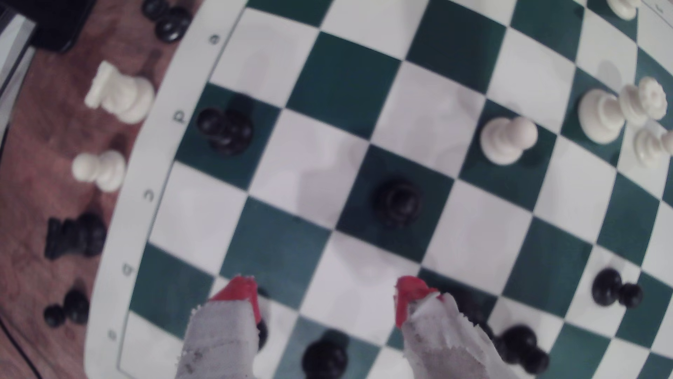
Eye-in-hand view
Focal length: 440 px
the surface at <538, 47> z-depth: 16.9 centimetres
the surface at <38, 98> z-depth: 16.9 centimetres
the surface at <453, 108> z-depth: 16.9 centimetres
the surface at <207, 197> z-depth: 17.0 centimetres
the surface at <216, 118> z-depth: 14.1 centimetres
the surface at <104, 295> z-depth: 16.9 centimetres
